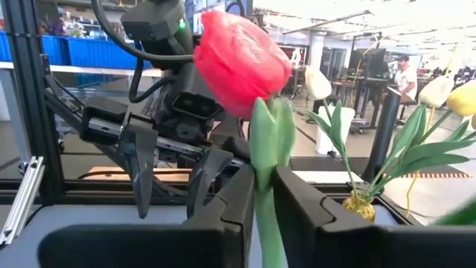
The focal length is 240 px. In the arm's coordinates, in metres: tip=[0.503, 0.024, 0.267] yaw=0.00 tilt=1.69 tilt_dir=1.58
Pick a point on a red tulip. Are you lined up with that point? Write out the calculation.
Red tulip: at (242, 62)
Spot straight below the gripper: (265, 177)
Offset right in the picture ≈ -0.013 m
Offset up in the picture ≈ 0.005 m
Picture right, in the arm's axes = (cos(yaw), sin(yaw)) = (cos(0.00), sin(0.00)) = (1.000, 0.000)
Picture up, in the arm's axes = (-sin(yaw), cos(yaw)) = (0.000, 1.000)
Move = offset right * picture right + offset up * picture up = -0.013 * (1.000, 0.000) + 0.005 * (0.000, 1.000) = (-0.013, 0.005) m
Goal = tip + move = (0.503, 0.024) + (-0.013, 0.005) = (0.490, 0.029) m
Distance to move = sqrt((-0.013)^2 + 0.005^2) = 0.014 m
Lined up (within 0.02 m)? 0.014 < 0.02, so yes
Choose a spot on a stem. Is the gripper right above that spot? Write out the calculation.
Stem: at (435, 126)
Spot straight below the gripper: (265, 177)
Offset right in the picture ≈ 0.234 m
Offset up in the picture ≈ 0.196 m
Picture right, in the arm's axes = (cos(yaw), sin(yaw)) = (cos(0.00), sin(0.00)) = (1.000, 0.000)
Picture up, in the arm's axes = (-sin(yaw), cos(yaw)) = (0.000, 1.000)
Move = offset right * picture right + offset up * picture up = 0.234 * (1.000, 0.000) + 0.196 * (0.000, 1.000) = (0.234, 0.196) m
Goal = tip + move = (0.503, 0.024) + (0.234, 0.196) = (0.737, 0.220) m
Distance to move = sqrt(0.234^2 + 0.196^2) = 0.305 m
Lined up (within 0.02 m)? 0.305 >= 0.02, so no
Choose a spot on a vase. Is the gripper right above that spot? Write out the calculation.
Vase: at (358, 205)
Spot straight below the gripper: (265, 177)
Offset right in the picture ≈ 0.191 m
Offset up in the picture ≈ 0.262 m, ignoring height (the point only appears below the landing spot because of the viewpoint)
Picture right, in the arm's axes = (cos(yaw), sin(yaw)) = (cos(0.00), sin(0.00)) = (1.000, 0.000)
Picture up, in the arm's axes = (-sin(yaw), cos(yaw)) = (0.000, 1.000)
Move = offset right * picture right + offset up * picture up = 0.191 * (1.000, 0.000) + 0.262 * (0.000, 1.000) = (0.191, 0.262) m
Goal = tip + move = (0.503, 0.024) + (0.191, 0.262) = (0.694, 0.286) m
Distance to move = sqrt(0.191^2 + 0.262^2) = 0.324 m
Lined up (within 0.02 m)? 0.324 >= 0.02, so no
